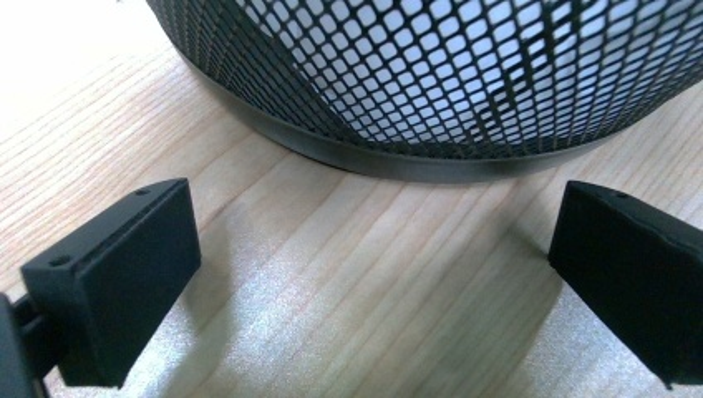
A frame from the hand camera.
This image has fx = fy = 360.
Estimate the camera's range to the spot at pixel (310, 239). Report lengths in millimeters. Leave out the unit.
127
What's the distance to the spot at pixel (577, 247) from the camera position in millimeters? Leave out the unit.
89
The spot at pixel (526, 229) or the spot at pixel (269, 68): which one is nearer the camera?
spot at pixel (269, 68)
does the spot at pixel (241, 168) exceed 200 mm in distance from the camera
No.
How far apart are the spot at pixel (269, 68) and the spot at pixel (310, 239) in real space, point to point in millimeters? Leave out the unit.
61
For the spot at pixel (393, 125) and the spot at pixel (592, 317), which is farther from the camera?
spot at pixel (592, 317)
Estimate the true distance between the spot at pixel (577, 247) and the spot at pixel (241, 168). Report lengths in millimeters. Leave out the unit.
110
